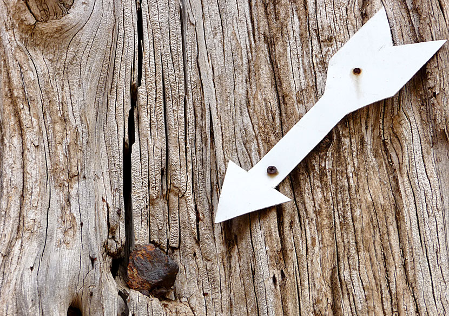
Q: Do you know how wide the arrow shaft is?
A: 0.026 metres
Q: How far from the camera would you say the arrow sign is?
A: 0.521 metres
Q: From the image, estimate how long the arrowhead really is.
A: 0.062 metres
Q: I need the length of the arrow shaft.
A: 0.102 metres
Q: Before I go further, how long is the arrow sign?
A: 0.260 metres
